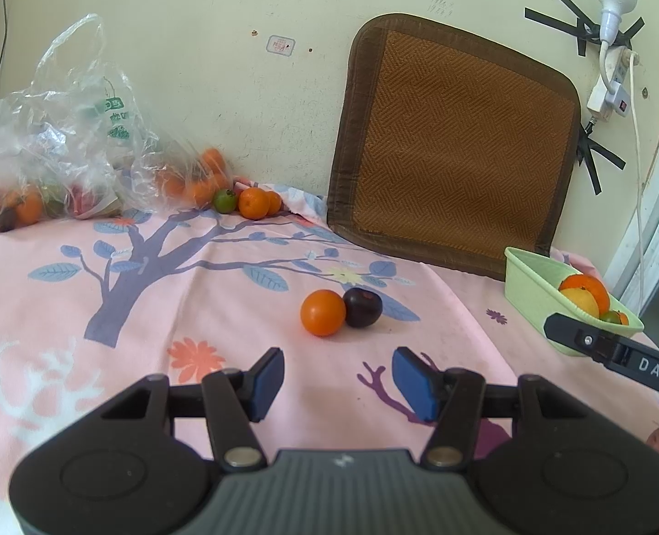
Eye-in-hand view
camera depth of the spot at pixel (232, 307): 22.4 cm
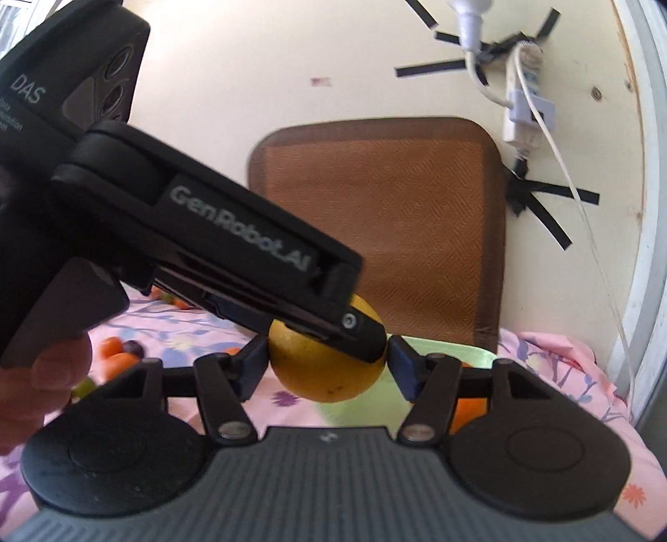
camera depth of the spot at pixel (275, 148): 45.3 cm
